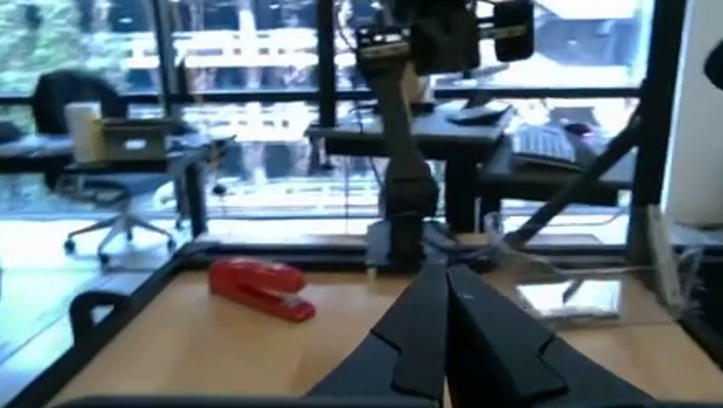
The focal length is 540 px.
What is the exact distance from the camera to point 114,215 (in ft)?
11.751

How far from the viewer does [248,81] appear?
3.328 meters

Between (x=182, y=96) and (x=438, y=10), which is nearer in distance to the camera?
(x=438, y=10)

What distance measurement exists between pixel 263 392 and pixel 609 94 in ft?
10.435

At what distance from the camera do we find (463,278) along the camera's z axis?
3.76 inches

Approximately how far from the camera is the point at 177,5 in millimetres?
3261

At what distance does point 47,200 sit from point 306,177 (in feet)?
5.765

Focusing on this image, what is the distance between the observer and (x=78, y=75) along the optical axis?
10.526ft

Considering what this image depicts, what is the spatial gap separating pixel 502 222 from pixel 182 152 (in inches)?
65.03

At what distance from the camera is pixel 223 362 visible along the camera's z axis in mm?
624

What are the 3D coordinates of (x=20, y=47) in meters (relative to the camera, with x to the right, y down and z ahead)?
(-2.037, -0.941, 3.311)

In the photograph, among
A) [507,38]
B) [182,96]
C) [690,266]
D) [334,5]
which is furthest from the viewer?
[182,96]

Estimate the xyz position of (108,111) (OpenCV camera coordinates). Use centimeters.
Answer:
(-145.0, -53.2, 315.6)

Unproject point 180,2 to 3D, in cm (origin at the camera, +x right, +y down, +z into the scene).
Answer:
(-107.5, -120.5, 325.3)

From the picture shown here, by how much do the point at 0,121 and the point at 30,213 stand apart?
139.0 cm

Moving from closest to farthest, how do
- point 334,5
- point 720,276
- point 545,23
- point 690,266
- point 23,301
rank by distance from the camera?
point 690,266 < point 720,276 < point 334,5 < point 23,301 < point 545,23

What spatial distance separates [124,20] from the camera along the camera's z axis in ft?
10.742

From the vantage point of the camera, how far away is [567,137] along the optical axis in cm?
133.6

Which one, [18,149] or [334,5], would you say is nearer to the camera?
[334,5]

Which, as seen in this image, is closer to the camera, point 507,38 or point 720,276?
point 507,38

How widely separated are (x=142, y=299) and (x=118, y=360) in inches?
5.58

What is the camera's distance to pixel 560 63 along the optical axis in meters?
3.187

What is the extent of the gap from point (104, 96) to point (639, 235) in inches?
124.01
